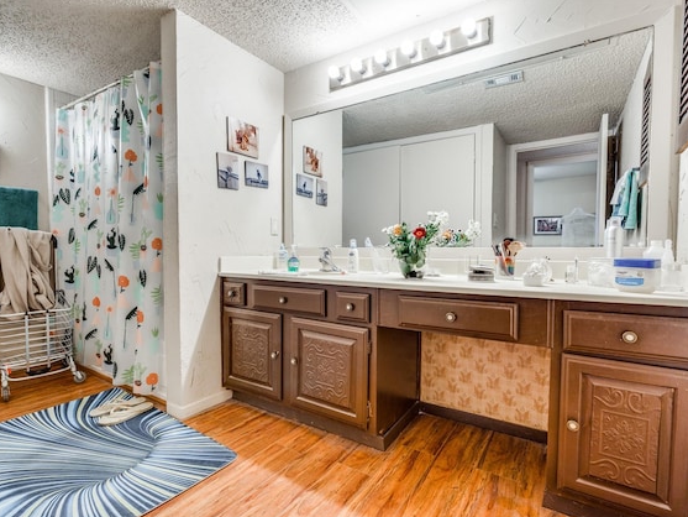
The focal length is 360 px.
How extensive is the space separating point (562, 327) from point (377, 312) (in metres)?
0.71

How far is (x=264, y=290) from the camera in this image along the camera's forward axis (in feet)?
6.62

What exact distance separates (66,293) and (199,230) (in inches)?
64.5

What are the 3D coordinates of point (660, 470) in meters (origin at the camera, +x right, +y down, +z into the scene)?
(0.97, 0.65, 1.17)

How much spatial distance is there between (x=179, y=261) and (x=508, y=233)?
177cm

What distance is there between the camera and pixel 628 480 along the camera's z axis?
1.21 meters

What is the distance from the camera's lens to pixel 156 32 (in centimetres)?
216

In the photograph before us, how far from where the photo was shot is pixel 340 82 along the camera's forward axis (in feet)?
7.74

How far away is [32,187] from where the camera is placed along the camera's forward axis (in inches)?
111

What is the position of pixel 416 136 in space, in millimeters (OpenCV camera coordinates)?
(431, -728, 2204)

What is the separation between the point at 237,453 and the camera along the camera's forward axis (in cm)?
170

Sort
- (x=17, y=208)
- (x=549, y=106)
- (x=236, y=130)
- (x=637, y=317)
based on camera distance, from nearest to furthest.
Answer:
(x=637, y=317) < (x=549, y=106) < (x=236, y=130) < (x=17, y=208)

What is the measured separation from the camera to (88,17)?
1.96 meters

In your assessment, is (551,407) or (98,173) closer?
(551,407)

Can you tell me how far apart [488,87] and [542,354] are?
140 centimetres

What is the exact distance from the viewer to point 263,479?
1514 mm

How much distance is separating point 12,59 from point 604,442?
3.88 meters

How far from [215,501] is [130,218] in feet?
5.64

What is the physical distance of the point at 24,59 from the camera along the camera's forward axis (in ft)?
7.89

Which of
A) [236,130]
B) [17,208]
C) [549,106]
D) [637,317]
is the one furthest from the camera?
[17,208]

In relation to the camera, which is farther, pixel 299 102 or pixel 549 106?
pixel 299 102

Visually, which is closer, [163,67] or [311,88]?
[163,67]

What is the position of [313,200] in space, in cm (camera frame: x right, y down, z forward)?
(-23, -41, 259)
